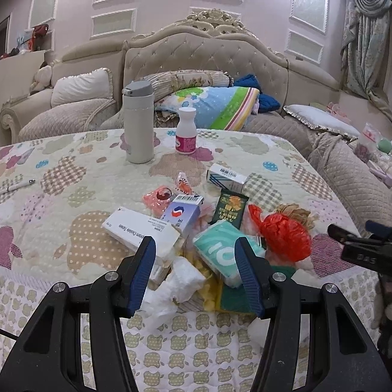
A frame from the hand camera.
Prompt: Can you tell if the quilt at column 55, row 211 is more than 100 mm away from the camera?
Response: Yes.

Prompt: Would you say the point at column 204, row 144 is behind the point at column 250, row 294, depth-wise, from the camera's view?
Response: Yes.

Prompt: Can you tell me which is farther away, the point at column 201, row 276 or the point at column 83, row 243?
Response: The point at column 83, row 243 is further away.

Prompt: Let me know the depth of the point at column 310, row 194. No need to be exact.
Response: Around 368 mm.

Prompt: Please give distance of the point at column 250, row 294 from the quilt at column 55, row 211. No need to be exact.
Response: Somewhere around 333 mm.

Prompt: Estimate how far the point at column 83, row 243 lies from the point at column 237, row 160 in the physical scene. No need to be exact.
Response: I'd say 366 mm.

